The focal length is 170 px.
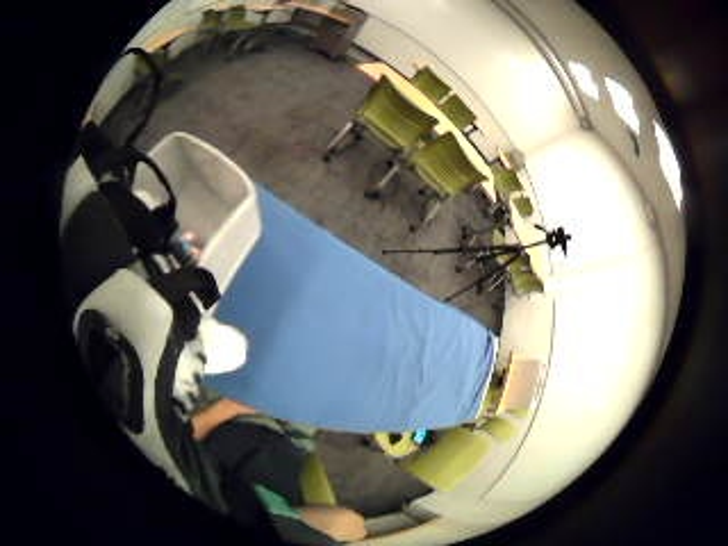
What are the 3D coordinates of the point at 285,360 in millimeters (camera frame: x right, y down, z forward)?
(-181, 210, 313)

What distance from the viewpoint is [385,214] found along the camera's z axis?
5.426ft

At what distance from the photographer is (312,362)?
1.128 feet

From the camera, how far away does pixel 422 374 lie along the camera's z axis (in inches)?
20.29

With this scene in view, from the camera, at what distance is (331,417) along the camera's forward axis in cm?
33.1

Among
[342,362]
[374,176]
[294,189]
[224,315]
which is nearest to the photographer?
[224,315]

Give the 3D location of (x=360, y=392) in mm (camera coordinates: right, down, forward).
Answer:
(-25, 348, 390)

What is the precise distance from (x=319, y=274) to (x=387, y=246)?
4.002 ft

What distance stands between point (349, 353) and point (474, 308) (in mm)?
2578

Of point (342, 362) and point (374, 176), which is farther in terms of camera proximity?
point (374, 176)

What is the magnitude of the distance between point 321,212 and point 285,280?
3.463ft

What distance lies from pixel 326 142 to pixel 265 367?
1.930 m

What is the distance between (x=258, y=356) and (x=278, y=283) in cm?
16.3

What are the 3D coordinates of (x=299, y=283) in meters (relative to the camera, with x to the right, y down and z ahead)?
(-0.159, 0.046, 0.369)

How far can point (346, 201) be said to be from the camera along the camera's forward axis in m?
1.448

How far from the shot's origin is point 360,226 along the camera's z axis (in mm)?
1463

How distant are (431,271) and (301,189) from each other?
1544mm

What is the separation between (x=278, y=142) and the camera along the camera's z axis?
47.98 inches

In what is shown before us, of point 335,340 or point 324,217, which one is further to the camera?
point 324,217

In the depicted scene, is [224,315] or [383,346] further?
[383,346]

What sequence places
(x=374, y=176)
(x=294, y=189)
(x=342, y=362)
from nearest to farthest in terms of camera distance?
(x=342, y=362), (x=294, y=189), (x=374, y=176)

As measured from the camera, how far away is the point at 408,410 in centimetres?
45.7

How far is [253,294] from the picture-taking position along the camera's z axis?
0.310 m
